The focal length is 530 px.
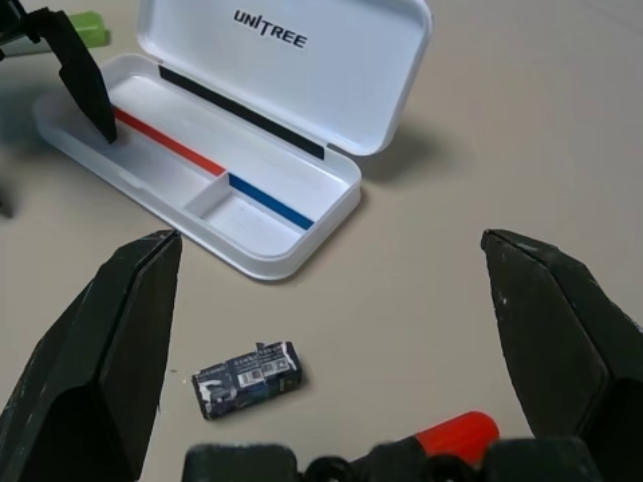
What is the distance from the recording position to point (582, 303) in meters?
0.090

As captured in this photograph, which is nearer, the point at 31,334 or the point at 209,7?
the point at 31,334

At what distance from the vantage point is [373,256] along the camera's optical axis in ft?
0.882

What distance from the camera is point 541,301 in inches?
3.84

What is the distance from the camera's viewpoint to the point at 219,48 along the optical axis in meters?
0.325

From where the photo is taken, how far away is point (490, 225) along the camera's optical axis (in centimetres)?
28.6

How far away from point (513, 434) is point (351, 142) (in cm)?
16.5

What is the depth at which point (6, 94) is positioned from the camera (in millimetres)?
342

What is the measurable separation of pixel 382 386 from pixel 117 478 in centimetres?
15.1

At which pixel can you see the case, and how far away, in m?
[257,208], 0.281 m

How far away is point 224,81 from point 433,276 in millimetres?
179

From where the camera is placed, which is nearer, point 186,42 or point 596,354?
point 596,354

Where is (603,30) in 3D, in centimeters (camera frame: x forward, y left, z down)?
(42.9, -22.7, -17.1)

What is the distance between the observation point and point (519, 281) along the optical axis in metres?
0.106

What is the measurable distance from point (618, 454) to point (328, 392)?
150mm

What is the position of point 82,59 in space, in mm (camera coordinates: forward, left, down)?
(291, 137, -104)

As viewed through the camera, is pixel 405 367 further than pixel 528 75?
No

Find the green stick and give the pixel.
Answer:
[90,30]

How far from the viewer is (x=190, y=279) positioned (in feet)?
0.832
